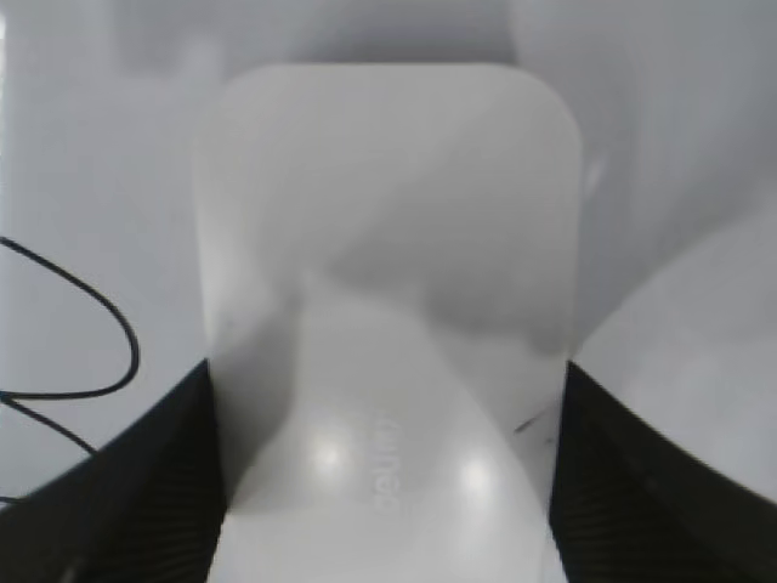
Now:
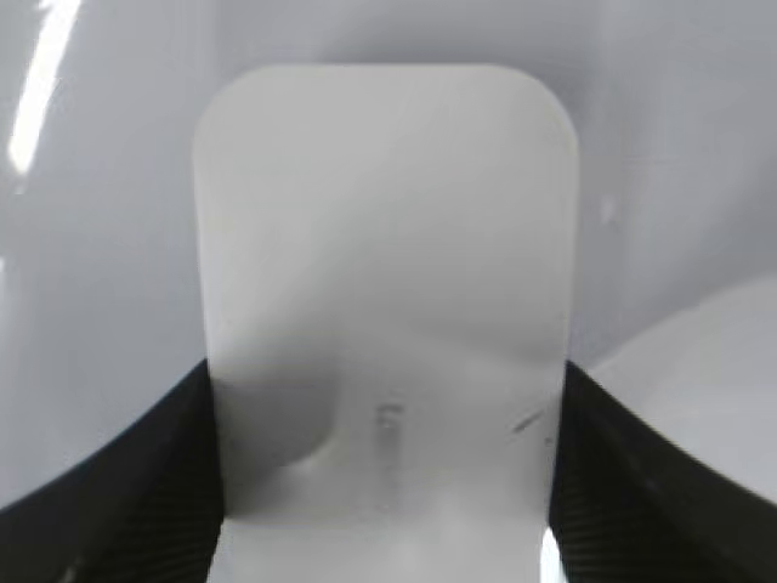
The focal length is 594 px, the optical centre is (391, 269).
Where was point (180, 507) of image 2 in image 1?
on the gripper
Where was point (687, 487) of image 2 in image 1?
on the gripper
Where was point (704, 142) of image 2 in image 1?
[187, 139]
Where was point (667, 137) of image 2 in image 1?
[150, 140]
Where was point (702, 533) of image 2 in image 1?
on the gripper
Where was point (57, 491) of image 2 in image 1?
on the gripper
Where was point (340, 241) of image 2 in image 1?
out of view
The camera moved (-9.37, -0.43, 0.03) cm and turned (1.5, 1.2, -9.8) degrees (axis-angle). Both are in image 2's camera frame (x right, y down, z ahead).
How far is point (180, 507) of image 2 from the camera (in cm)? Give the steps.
Same point in image 1: it moves with the camera, so can't triangulate
Estimated depth ≈ 8.7 cm
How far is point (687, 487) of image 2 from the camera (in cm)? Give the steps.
Same point in image 1: it moves with the camera, so can't triangulate
Estimated depth ≈ 7.3 cm
